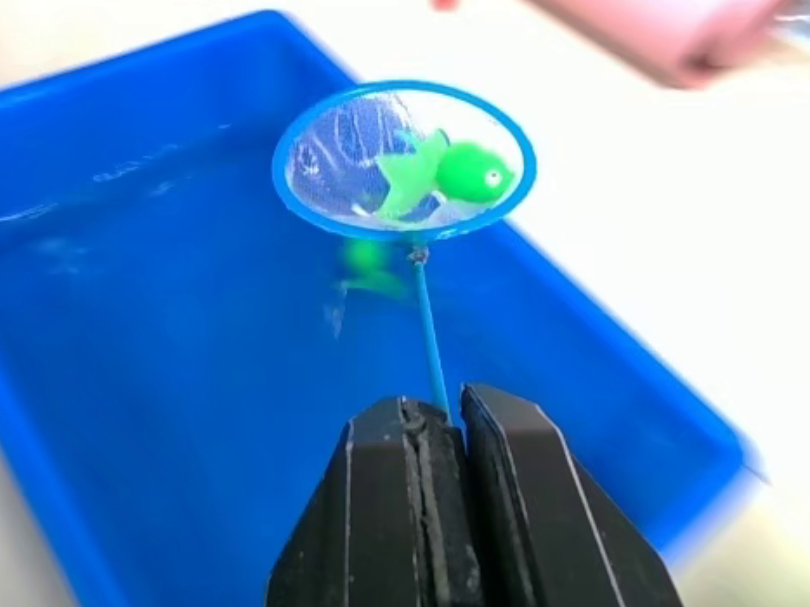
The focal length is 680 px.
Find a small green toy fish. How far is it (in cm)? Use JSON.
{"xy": [470, 174], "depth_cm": 20.2}
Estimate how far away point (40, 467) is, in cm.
18.2
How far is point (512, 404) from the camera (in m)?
0.08
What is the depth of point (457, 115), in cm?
20.7
